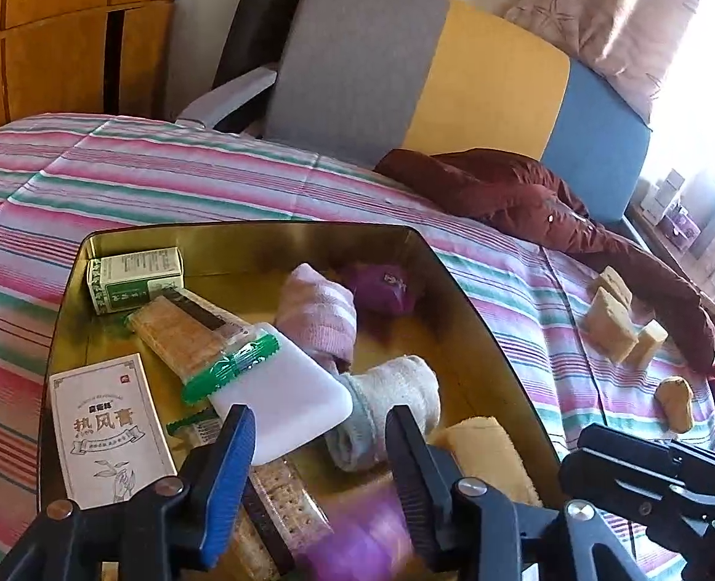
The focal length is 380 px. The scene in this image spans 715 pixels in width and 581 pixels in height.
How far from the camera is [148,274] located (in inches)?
9.26

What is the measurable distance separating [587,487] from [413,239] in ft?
0.825

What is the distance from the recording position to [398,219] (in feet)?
1.424

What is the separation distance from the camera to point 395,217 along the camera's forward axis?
435 millimetres

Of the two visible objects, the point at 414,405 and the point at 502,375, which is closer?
the point at 414,405

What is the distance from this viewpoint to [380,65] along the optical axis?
858mm

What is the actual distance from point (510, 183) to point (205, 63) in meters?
1.179

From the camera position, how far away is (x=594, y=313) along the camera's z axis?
409 mm

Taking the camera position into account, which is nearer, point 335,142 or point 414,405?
point 414,405

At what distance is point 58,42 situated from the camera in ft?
1.744

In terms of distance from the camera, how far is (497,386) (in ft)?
0.812

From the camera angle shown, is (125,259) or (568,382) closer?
(125,259)

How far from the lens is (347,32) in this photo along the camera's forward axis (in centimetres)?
82.1

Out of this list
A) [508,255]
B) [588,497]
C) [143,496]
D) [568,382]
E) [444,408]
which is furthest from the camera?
[508,255]

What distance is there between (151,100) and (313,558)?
1.395 m

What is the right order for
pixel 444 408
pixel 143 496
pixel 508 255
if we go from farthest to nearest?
pixel 508 255
pixel 444 408
pixel 143 496

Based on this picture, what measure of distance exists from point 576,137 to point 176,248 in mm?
1085

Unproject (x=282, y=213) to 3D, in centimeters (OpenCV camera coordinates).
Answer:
(-7.6, -8.0, 38.0)

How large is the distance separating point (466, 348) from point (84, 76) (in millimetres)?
1082

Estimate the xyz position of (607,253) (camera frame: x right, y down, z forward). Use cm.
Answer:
(42.2, -6.8, 53.5)

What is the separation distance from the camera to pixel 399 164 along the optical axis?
0.508 meters

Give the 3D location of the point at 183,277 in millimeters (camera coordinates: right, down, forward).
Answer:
(-139, -12, 282)

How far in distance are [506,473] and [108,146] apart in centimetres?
54.6
